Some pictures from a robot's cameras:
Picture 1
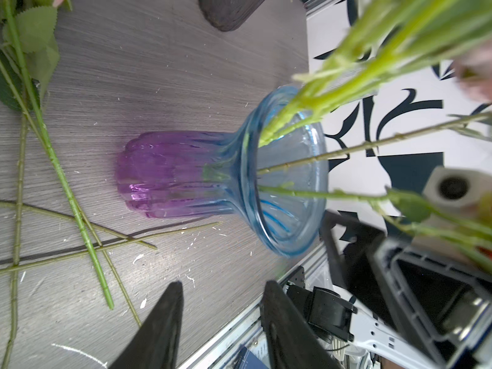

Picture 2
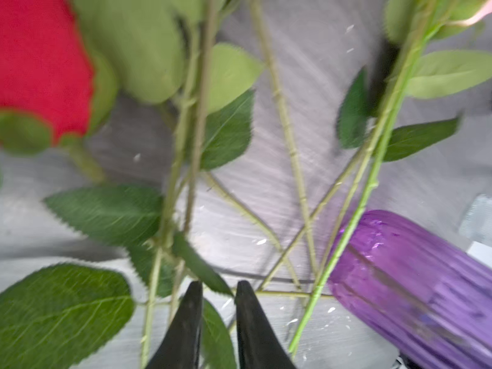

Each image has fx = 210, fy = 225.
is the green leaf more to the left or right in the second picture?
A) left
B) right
B)
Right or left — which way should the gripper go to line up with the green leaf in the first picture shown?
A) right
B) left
B)
